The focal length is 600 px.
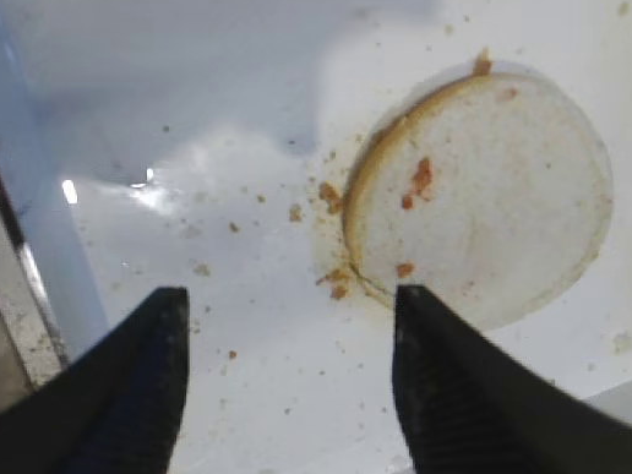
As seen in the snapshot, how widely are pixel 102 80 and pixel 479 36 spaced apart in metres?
0.110

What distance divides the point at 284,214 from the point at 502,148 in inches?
3.02

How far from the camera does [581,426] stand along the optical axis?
7.2cm

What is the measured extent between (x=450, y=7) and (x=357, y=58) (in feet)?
0.103

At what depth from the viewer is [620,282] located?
248 mm

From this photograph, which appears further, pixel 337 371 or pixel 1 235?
pixel 337 371

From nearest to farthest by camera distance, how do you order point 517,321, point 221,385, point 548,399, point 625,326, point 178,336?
point 548,399 < point 178,336 < point 221,385 < point 517,321 < point 625,326

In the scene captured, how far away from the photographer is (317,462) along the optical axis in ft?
0.773

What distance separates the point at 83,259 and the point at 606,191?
0.182 m

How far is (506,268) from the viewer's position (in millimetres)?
225

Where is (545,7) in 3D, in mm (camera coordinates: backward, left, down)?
(-184, -70, -70)

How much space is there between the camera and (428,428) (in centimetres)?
10.2

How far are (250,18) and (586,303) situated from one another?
17.5cm

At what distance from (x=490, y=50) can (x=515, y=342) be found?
4.59 inches

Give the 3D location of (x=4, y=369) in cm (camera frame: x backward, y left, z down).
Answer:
(-17.9, 9.2, 3.9)

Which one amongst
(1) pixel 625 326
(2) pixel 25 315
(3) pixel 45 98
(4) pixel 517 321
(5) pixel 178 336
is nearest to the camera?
(5) pixel 178 336

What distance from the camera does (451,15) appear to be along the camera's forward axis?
0.174 metres

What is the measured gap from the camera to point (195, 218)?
176mm

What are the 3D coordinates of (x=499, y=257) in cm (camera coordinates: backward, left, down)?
(-22.2, -6.6, 0.7)

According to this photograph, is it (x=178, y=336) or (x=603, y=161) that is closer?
(x=178, y=336)

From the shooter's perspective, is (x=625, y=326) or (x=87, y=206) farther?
(x=625, y=326)

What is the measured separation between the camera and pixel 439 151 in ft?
0.634

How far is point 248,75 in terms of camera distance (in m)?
0.162
